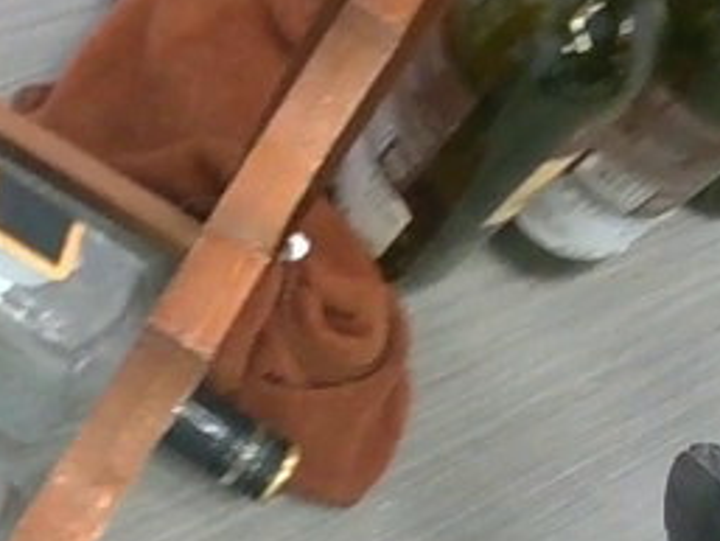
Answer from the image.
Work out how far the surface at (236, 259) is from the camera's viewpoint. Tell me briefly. It's 25.4 centimeters away.
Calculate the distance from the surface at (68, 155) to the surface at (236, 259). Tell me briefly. Roughly 26.0 centimeters.
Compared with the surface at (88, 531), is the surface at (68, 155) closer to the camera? No
